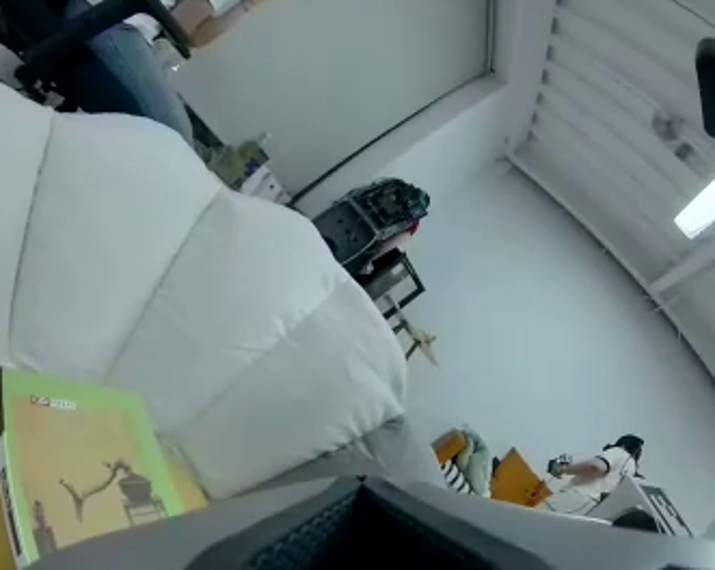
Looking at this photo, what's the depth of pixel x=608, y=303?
8 ft
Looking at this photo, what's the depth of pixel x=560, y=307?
8 ft
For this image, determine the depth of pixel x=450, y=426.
7 ft
